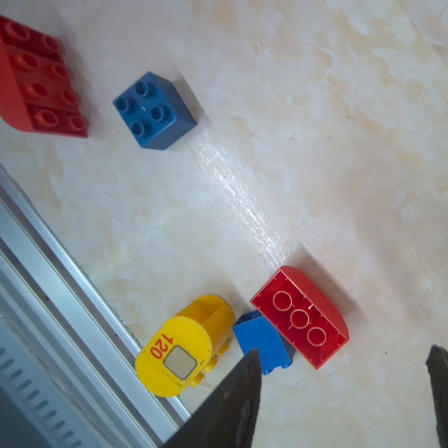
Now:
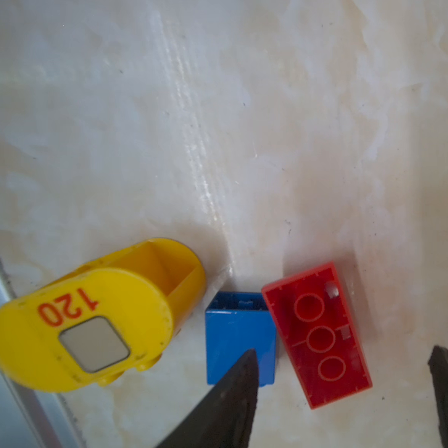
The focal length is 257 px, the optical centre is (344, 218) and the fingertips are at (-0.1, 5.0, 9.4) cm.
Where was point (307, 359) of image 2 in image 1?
[298, 335]
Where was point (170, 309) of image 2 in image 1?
[205, 330]
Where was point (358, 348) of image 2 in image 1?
[325, 315]
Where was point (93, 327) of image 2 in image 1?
[175, 353]
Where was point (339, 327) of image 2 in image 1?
[310, 306]
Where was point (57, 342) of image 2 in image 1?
[164, 366]
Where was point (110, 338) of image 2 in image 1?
[185, 356]
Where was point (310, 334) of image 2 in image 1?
[291, 317]
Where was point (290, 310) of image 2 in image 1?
[272, 307]
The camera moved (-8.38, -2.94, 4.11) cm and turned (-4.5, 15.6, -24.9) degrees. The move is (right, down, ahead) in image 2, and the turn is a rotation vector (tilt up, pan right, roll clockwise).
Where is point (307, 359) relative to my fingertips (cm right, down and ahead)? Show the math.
In image 1: (298, 335)
Lens distortion: small
Without the rotation = (298, 335) rotated by (4.5, -15.6, 24.9) degrees = (178, 276)
Shift in x = 178 − 307 = -129 px
Pixels from centre = 178 − 344 = -166 px
Depth = (focal length × move right − pixels from centre × move ahead) / shift = (257 × (-8.38) − (-166) × 4.11) / (-129) = (-2153.66 − (-682.26)) / (-129) = -1471.4 / (-129) = 11.4 cm
Right of the camera ≈ -1.6 cm
Down from the camera ≈ 5.9 cm
From the fingertips = (right, down, depth) − fingertips = (-1.6, 5.9, 11.4) − (-0.1, 5.0, 9.4) = (-1.5, 0.9, 2.0) cm
If I closed now, would that point be between the fingertips? maybe
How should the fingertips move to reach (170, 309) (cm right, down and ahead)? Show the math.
In image 1: (205, 330)
Lens distortion: small
Without the rotation = (205, 330) rotated by (4.5, -15.6, 24.9) degrees = (61, 231)
Shift in x = 61 − 170 = -109 px
Pixels from centre = 61 − 344 = -283 px
Depth = (focal length × move right − pixels from centre × move ahead) / shift = (257 × (-8.38) − (-283) × 4.11) / (-109) = (-2153.66 − (-1163.13)) / (-109) = -990.53 / (-109) = 9.1 cm
Right of the camera ≈ -6.2 cm
Down from the camera ≈ 3.0 cm
From the fingertips = (right, down, depth) − fingertips = (-6.2, 3.0, 9.1) − (-0.1, 5.0, 9.4) = (-6.1, -2.0, -0.3) cm
If I closed now, would that point be between the fingertips? no
